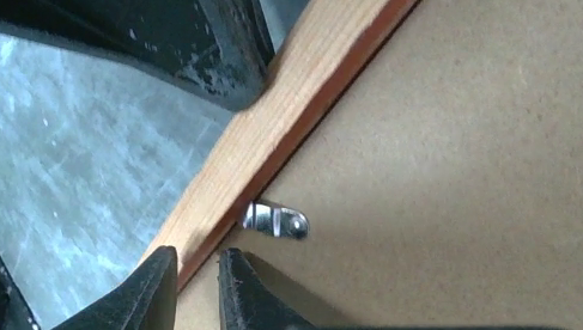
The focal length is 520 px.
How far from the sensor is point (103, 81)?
19.3cm

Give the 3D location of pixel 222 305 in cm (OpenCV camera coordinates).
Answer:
(-1.7, 3.4, 12.3)

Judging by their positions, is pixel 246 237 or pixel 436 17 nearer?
pixel 436 17

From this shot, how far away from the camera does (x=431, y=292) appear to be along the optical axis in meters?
0.116

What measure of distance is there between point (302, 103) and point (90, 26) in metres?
0.049

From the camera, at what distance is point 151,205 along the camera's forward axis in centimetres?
18.8

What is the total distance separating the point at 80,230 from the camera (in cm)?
22.5

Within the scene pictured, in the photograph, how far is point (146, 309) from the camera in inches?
3.62

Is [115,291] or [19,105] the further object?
[19,105]

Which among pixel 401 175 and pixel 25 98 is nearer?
pixel 401 175

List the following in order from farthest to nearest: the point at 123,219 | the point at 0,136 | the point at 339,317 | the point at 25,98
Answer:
the point at 0,136 → the point at 25,98 → the point at 123,219 → the point at 339,317

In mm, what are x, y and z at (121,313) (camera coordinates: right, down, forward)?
(-30, 26, 88)

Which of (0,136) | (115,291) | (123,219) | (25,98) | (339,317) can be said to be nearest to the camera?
(115,291)

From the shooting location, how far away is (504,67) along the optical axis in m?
0.101

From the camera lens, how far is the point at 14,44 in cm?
23.2

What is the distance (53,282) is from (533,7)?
0.243 m

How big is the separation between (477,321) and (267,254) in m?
0.055

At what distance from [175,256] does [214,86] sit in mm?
49

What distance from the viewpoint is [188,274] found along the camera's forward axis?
0.526ft

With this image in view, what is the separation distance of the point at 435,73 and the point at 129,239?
13.9 centimetres

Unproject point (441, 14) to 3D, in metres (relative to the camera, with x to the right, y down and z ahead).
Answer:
(0.028, -0.029, 0.106)

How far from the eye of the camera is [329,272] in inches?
5.19

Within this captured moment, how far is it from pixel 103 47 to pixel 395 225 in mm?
75
